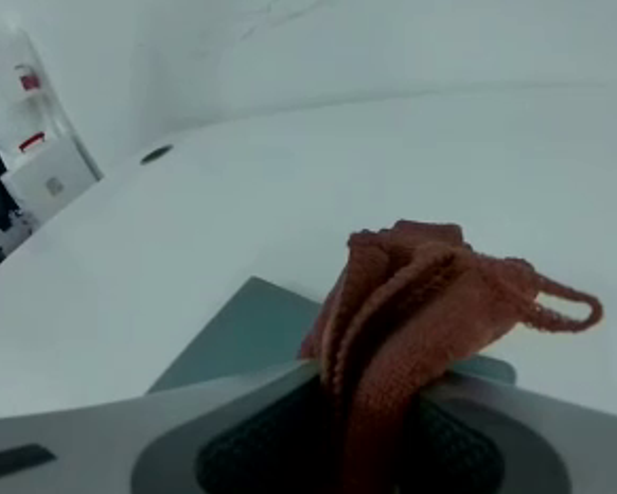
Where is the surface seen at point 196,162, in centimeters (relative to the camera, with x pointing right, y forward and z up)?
(-16.8, 46.0, 12.1)

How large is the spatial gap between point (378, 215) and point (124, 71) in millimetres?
796

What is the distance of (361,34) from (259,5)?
175 mm

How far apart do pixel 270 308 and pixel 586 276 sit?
0.165 meters

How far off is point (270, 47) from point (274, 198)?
1.033 ft

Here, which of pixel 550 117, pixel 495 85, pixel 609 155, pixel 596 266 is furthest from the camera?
pixel 495 85

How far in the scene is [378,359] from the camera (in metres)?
0.084

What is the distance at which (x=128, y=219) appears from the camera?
0.385 m

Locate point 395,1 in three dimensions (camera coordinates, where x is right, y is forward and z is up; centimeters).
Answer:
(9.9, 32.0, 30.7)

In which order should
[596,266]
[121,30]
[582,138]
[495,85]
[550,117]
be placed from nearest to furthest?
[596,266] < [582,138] < [550,117] < [495,85] < [121,30]

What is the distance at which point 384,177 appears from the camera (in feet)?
0.849

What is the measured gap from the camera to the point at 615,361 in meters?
0.095

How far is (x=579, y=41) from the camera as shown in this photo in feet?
0.774

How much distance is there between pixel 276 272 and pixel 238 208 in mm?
109

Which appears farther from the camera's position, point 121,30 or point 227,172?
point 121,30

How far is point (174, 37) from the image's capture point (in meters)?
0.538

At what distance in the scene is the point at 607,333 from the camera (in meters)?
0.103

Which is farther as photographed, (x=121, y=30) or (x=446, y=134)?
(x=121, y=30)

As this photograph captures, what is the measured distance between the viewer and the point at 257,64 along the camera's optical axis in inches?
19.23

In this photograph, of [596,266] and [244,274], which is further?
[244,274]

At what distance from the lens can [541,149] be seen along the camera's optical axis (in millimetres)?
209

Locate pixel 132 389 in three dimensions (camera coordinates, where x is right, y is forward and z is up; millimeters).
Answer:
(-108, 184, -87)

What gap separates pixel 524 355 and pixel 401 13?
402 mm
